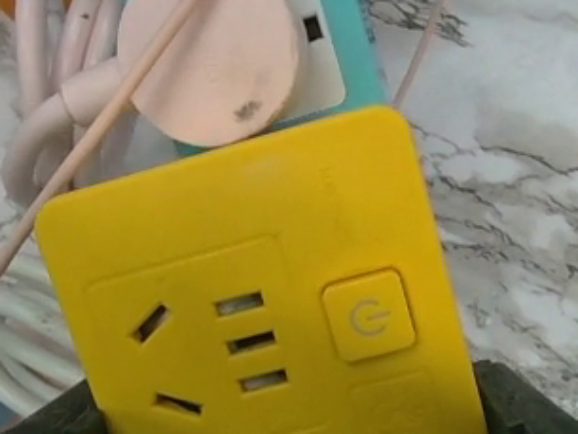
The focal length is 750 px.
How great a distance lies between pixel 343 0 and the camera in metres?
0.160

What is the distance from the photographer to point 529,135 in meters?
0.313

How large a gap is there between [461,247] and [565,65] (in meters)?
0.091

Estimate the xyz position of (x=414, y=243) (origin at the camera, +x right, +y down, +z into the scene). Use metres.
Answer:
(0.019, 0.004, 0.110)

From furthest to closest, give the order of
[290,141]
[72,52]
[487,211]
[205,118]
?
[487,211] > [72,52] > [205,118] > [290,141]

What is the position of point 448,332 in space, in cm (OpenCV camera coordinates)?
(2.5, 1.8, 11.2)

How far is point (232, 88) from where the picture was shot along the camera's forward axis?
14.9cm

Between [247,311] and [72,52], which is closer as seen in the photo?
[247,311]

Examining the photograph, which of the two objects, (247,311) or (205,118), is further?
(205,118)

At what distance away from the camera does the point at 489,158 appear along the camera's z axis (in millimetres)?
313

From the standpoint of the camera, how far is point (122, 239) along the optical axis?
0.370 ft

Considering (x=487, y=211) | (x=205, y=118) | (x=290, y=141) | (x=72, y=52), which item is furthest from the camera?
(x=487, y=211)

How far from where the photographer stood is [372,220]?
0.110 metres

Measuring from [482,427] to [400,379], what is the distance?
1.6cm

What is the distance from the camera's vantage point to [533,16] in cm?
32.3

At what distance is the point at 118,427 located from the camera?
4.56 inches

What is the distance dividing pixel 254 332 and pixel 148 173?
0.093 ft

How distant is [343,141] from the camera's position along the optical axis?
0.109 m

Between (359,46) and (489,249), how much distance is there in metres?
0.167

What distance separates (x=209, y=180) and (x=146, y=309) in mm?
22

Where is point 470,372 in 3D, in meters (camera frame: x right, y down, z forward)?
(0.028, 0.024, 0.114)

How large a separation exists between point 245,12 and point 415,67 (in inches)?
7.44

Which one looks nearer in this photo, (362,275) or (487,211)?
(362,275)
